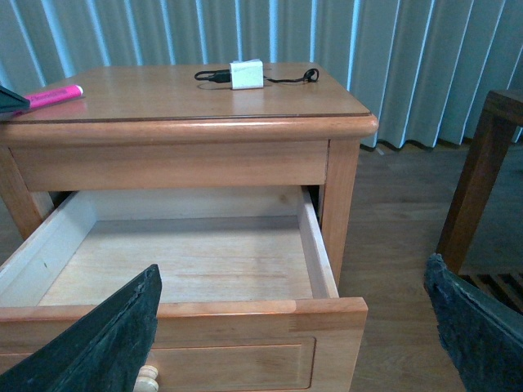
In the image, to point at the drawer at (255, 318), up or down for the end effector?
down
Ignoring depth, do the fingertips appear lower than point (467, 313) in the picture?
no
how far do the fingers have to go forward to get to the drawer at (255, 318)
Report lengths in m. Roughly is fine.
0.09
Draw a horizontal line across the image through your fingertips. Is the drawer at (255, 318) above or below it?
below
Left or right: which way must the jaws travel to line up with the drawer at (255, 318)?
left
